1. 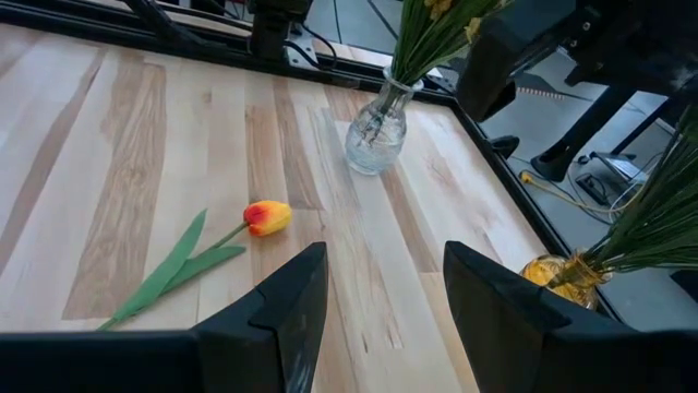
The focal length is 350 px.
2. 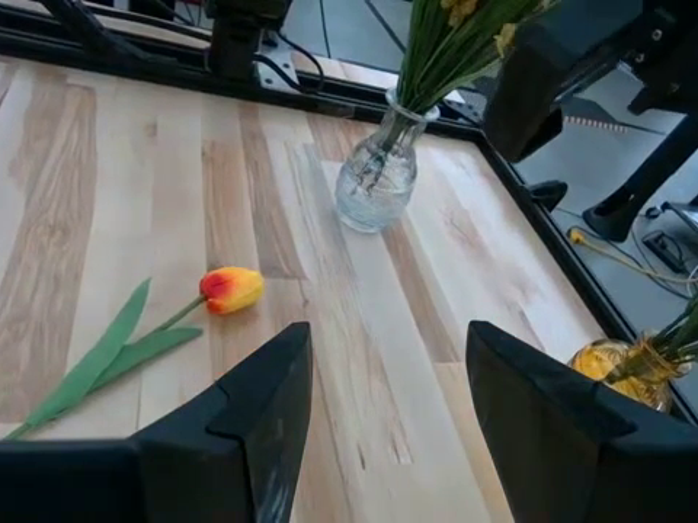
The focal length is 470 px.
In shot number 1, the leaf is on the left.
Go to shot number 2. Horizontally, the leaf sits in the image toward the left.
